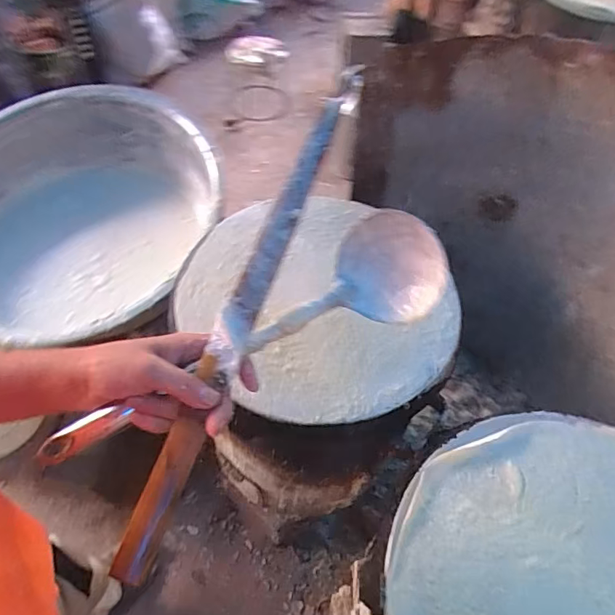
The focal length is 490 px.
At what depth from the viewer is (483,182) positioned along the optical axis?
1.020 m

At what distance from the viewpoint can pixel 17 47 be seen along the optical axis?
75.66 inches

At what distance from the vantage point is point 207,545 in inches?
48.79

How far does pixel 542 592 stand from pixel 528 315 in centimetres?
87.1

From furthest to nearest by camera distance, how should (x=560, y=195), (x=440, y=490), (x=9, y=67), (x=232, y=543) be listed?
1. (x=9, y=67)
2. (x=232, y=543)
3. (x=560, y=195)
4. (x=440, y=490)

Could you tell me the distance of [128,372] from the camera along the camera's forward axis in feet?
1.156

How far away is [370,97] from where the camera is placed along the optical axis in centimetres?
84.8

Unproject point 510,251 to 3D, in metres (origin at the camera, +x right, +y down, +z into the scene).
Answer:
(0.468, -0.128, 1.128)

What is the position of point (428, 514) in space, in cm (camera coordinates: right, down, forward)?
(12.3, 21.1, 49.9)

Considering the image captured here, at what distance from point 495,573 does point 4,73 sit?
7.773 ft

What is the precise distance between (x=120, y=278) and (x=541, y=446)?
0.765m

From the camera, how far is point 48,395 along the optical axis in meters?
0.373

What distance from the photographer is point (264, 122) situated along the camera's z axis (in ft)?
7.278

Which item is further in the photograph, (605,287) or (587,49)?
(605,287)

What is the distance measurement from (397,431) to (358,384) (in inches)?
3.60

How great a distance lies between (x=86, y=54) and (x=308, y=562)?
134.7 cm

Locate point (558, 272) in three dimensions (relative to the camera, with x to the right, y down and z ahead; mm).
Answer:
(558, -78, 1087)

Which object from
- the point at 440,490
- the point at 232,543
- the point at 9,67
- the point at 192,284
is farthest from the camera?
the point at 9,67

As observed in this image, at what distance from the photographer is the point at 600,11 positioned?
1152 millimetres

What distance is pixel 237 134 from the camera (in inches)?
85.47

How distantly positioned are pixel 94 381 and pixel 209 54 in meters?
2.467

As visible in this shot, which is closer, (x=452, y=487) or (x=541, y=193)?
(x=452, y=487)

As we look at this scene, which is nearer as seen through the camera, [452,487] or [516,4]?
[452,487]
